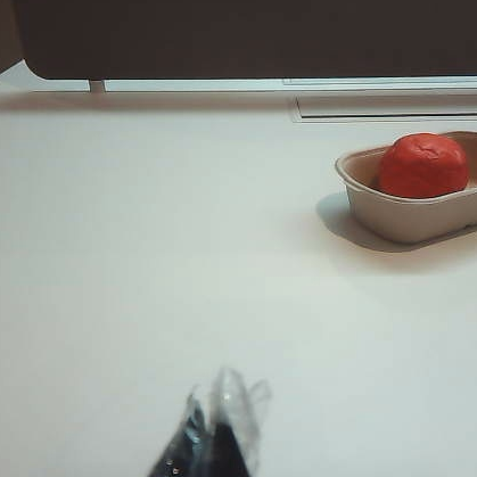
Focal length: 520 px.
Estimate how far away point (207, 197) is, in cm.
51.1
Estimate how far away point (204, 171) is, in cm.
56.7
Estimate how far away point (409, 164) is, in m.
0.430
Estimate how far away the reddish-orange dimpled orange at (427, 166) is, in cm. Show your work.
Real size ≈ 7.3 cm
Edge pixels: (378, 166), (468, 166)
Apparent size = 468 - 378 = 90 px
Distance from the camera = focal length * real size / apparent size = 520 * 7.3 / 90 = 42.2 cm
